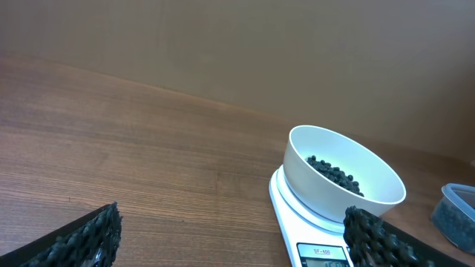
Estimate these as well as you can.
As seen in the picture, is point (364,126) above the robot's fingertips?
yes

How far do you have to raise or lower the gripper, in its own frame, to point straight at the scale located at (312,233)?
down 17.6 cm

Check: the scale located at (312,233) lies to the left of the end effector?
no

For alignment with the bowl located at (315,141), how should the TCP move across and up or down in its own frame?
right 13.1 cm and down 11.8 cm

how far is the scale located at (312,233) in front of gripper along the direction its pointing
about 14.7 cm

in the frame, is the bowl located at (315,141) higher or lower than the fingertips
higher

